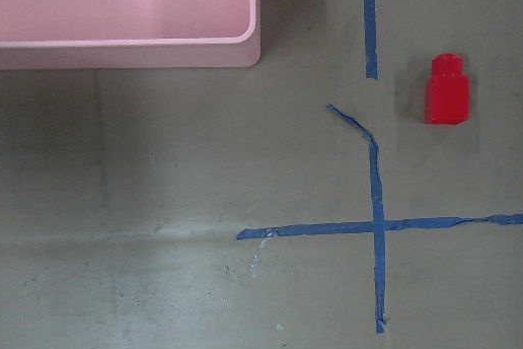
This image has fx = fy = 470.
estimated width of the red block (cm) = 3.5
the red block distance from viewpoint (cm) = 39.7
the red block span (cm) = 5.9
